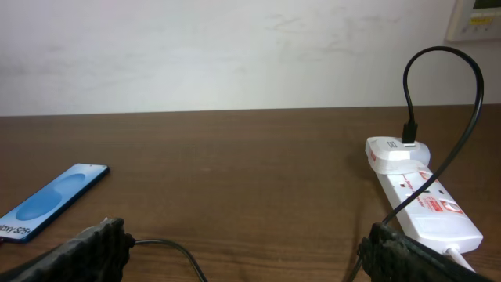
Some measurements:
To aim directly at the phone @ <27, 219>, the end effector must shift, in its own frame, down.
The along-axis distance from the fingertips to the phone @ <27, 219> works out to 191mm.
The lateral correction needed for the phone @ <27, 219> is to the left.
